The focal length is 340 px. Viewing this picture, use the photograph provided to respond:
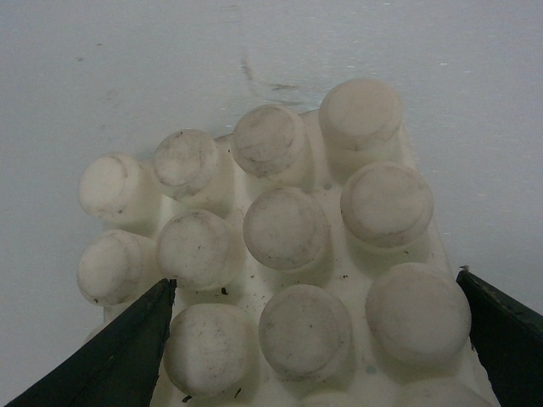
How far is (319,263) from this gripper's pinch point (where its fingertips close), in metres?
0.010

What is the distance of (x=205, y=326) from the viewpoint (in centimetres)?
9.3

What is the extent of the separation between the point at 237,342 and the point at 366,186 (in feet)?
0.183

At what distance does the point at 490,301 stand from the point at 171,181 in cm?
9.7

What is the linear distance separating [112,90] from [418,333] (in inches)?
6.83

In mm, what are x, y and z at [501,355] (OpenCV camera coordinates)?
(56, 36, 81)

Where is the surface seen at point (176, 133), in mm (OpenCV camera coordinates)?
(-32, -25, 115)

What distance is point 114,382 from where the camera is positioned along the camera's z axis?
0.070 m

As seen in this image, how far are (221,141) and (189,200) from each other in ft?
0.082

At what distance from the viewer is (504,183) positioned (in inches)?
4.61

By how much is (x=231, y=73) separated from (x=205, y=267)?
0.315ft

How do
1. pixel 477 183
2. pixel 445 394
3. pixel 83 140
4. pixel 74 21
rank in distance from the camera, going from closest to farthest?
pixel 445 394, pixel 477 183, pixel 83 140, pixel 74 21

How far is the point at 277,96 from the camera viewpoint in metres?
0.144

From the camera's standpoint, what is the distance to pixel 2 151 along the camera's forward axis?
7.15 inches

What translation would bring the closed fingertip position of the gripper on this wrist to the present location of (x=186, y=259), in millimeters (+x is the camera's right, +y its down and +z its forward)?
(-34, -7, 1)

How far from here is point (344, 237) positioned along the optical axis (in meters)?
0.107

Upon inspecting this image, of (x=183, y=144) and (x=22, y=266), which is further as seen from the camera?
(x=22, y=266)

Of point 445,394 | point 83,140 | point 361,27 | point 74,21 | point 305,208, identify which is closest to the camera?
point 445,394

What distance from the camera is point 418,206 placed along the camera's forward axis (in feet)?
0.292

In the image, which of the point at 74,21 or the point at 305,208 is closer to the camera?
the point at 305,208

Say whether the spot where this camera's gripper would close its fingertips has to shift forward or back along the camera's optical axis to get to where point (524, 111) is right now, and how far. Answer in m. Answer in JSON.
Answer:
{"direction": "forward", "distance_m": 0.021}

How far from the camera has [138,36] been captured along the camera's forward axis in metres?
0.178

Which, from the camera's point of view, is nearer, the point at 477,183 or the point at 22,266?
the point at 477,183

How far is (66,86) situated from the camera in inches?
7.19

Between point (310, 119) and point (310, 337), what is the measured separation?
0.238 feet

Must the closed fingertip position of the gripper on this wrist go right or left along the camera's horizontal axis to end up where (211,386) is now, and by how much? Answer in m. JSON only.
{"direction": "left", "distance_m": 0.024}

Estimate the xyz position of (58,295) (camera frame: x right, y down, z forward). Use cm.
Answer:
(-9.6, 4.0, 15.1)
